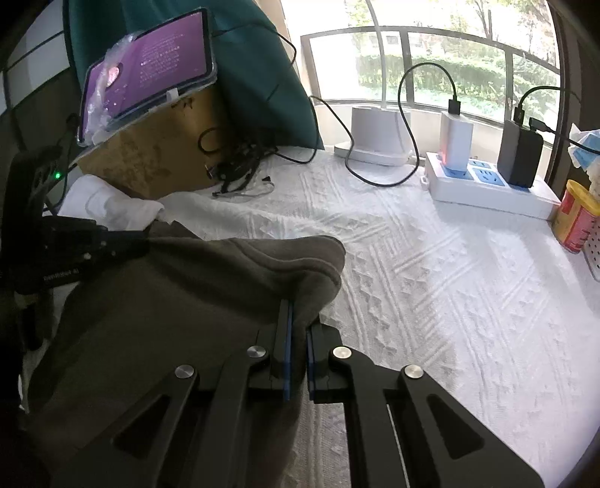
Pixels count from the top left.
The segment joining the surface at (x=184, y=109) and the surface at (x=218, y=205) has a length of 12.9 centimetres.
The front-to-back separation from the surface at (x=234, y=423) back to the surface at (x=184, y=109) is 16.6 centimetres.
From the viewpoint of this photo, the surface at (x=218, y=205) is 24.2 centimetres away.
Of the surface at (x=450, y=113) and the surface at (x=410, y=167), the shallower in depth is the surface at (x=450, y=113).
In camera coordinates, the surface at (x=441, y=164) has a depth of 20.0 centimetres.
